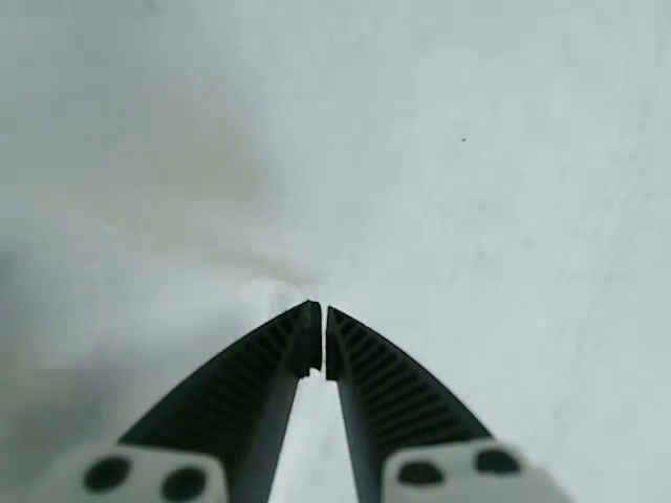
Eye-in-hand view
the surface at (x=644, y=202) distance from lens - 6.9 inches
the surface at (x=257, y=388)–the surface at (x=167, y=414) distance - 0.7 inches
lens-to-surface at (x=257, y=388) distance - 3.9 inches
camera range gap the surface at (x=542, y=141) over the surface at (x=167, y=414) - 3.2 inches
